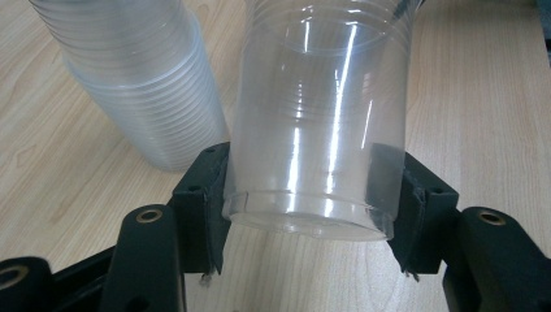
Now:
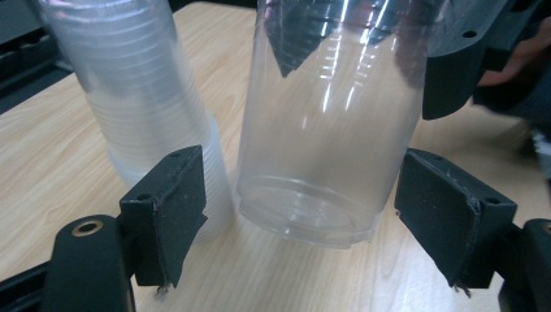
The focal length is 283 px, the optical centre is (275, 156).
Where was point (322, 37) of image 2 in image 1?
moved
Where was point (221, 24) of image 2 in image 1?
out of view
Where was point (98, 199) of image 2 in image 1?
[72, 134]
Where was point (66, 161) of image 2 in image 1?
[23, 97]
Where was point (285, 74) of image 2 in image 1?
moved
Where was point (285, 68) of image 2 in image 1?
moved
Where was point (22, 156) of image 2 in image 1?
out of view
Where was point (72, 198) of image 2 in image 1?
[41, 136]
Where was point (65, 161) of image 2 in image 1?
[22, 97]
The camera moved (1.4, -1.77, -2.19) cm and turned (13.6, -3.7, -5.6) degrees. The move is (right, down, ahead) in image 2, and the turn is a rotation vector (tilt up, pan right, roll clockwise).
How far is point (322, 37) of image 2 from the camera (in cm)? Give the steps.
Same point in image 1: it moved, so can't triangulate
Estimated depth ≈ 10.3 cm
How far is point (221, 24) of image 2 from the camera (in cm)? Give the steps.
Same point in image 1: out of view, so can't triangulate
Estimated depth ≈ 52.9 cm
